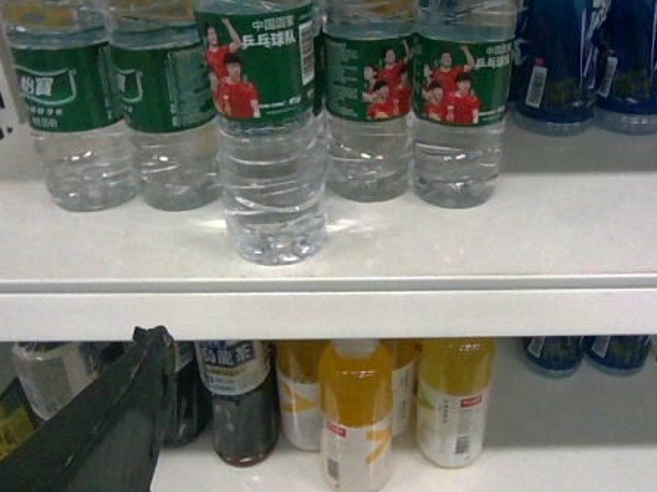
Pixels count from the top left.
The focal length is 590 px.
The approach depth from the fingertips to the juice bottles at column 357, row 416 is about 258 mm.
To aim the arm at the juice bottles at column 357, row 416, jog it 14 mm left and 324 mm down.
